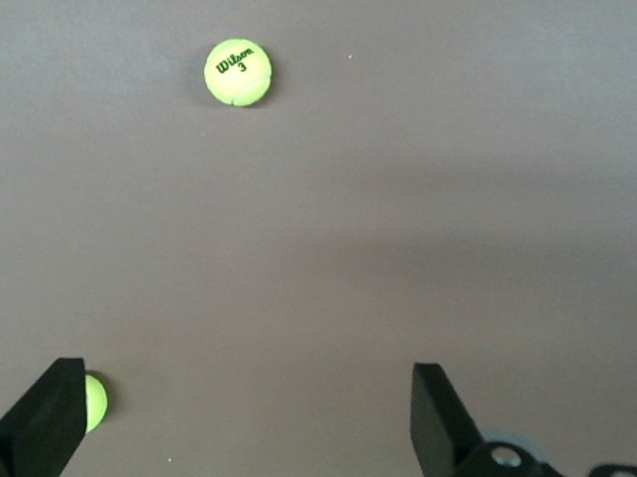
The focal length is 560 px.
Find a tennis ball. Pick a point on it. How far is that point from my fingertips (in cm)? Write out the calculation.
Where the fingertips would meet: pixel (249, 394), depth ≈ 16.4 cm
Tennis ball: pixel (237, 70), depth ≈ 54.7 cm
Forward = object depth - fingertip depth = 54.7 - 16.4 = 38.3 cm
Right of the fingertips ≈ -3.6 cm
Down from the fingertips ≈ -17.5 cm
Straight-line distance = √(forward² + right² + down²) = √(38.3² + (-3.6)² + (-17.5)²) = 42.3 cm
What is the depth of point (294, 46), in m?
0.606
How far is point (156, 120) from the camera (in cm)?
61.5
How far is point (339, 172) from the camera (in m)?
0.627
